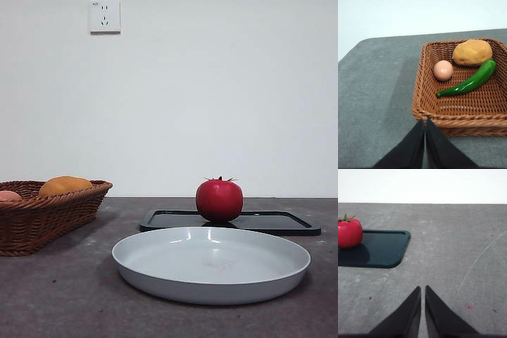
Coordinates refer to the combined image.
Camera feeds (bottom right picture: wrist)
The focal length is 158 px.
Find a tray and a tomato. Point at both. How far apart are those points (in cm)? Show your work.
Tray: pixel (380, 251), depth ≈ 37.0 cm
Tomato: pixel (345, 232), depth ≈ 34.6 cm
Offset in the image plane ≈ 8.1 cm
Depth offset = 37.0 − 34.6 = 2.4 cm
Straight-line distance = √(offset in the image plane² + depth offset²) = √(8.1² + 2.4²) = 8.4 cm
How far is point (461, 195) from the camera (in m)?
0.646
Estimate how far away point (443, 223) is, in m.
0.506
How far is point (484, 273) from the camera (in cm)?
30.5
